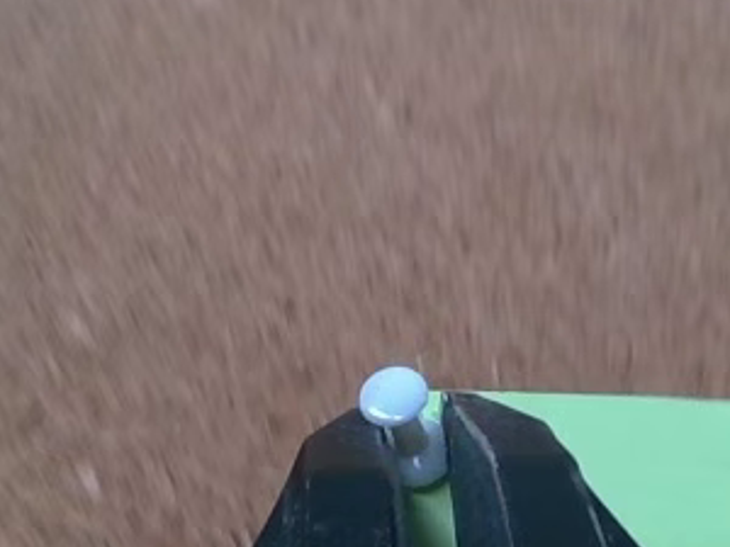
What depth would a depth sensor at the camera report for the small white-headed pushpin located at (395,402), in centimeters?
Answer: 9.8
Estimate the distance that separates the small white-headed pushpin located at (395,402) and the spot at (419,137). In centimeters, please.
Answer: 6.7
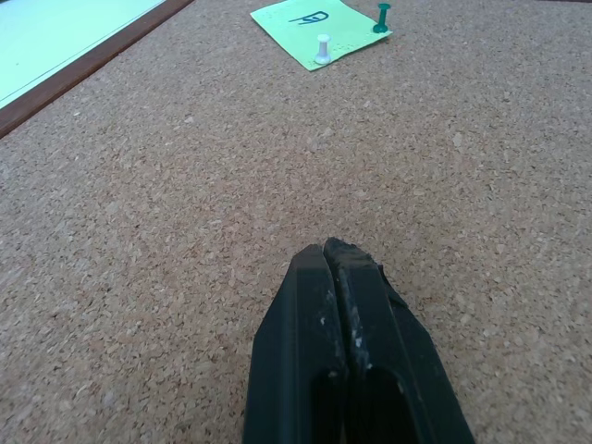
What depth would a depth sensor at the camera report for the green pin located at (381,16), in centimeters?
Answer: 19.2
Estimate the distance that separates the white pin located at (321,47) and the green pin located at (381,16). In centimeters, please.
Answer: 4.4
